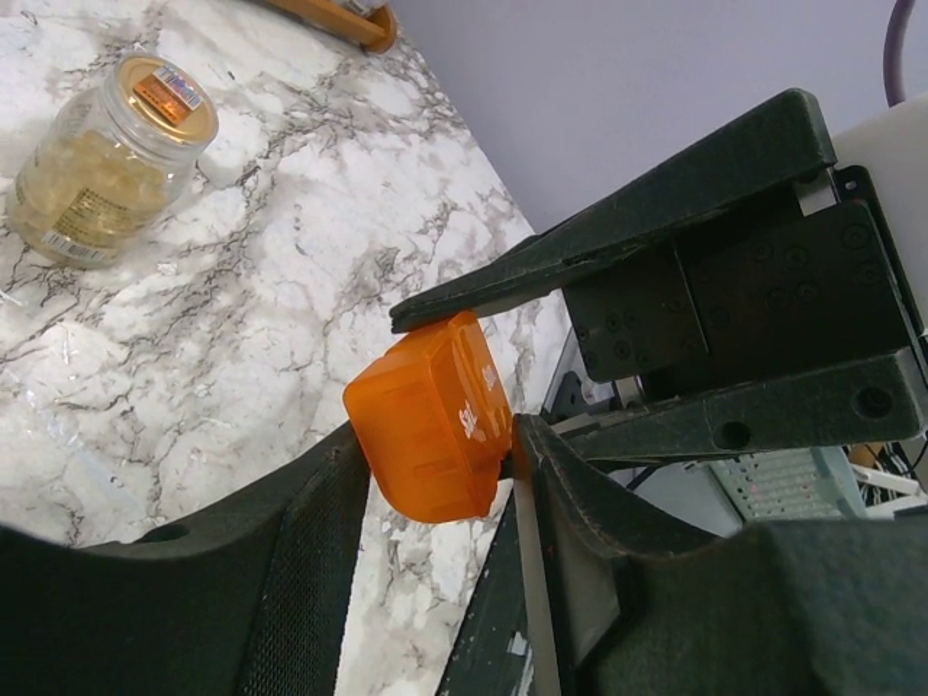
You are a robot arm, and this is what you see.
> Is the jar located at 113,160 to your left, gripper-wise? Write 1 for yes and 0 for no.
1
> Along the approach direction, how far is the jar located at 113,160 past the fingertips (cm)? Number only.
11.3
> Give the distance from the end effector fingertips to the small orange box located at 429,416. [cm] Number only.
2.1
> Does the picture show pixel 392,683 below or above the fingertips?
below
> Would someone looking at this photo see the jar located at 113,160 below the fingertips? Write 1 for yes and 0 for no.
0
